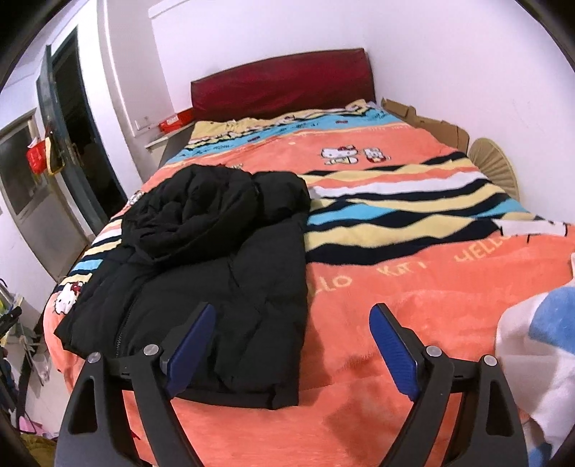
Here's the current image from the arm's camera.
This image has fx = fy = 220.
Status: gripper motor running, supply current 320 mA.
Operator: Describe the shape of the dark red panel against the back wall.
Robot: Wide and rectangular
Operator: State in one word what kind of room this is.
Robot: Bedroom
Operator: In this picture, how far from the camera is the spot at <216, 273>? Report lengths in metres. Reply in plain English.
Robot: Along the camera's viewing axis, the spot at <216, 273> is 0.266m out.
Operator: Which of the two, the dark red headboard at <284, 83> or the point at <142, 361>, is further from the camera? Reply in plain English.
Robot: Comparing the point at <142, 361> and the dark red headboard at <284, 83>, the more distant object is the dark red headboard at <284, 83>.
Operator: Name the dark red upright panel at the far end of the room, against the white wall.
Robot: A headboard
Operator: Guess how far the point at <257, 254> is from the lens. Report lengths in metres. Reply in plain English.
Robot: Seen from the camera, the point at <257, 254> lies at a depth of 0.300m.
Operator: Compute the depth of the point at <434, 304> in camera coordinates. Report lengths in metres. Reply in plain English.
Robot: The camera sees the point at <434, 304> at a depth of 0.207m.
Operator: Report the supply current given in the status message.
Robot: The supply current is 320 mA.
